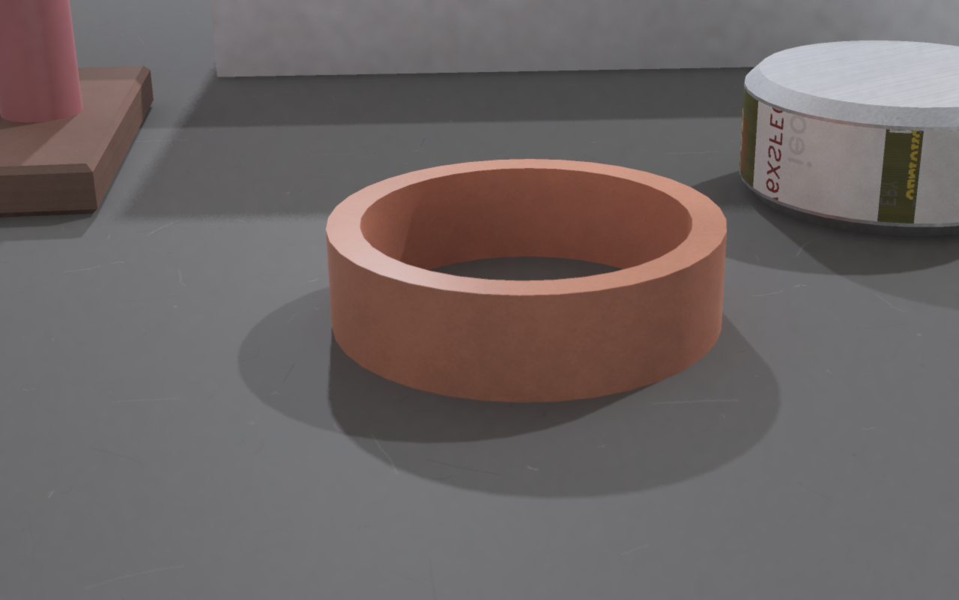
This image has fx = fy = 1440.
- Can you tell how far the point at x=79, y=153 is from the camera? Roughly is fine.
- Approximately 414 millimetres.
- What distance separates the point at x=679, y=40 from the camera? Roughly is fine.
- Maybe 550 millimetres.
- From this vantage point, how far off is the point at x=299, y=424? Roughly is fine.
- That's 289 millimetres.
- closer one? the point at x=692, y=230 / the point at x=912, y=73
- the point at x=692, y=230
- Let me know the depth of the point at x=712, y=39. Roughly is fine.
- About 550 millimetres from the camera.
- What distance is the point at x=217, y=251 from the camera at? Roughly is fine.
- Its depth is about 381 millimetres.
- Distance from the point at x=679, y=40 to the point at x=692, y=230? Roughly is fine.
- ~246 millimetres
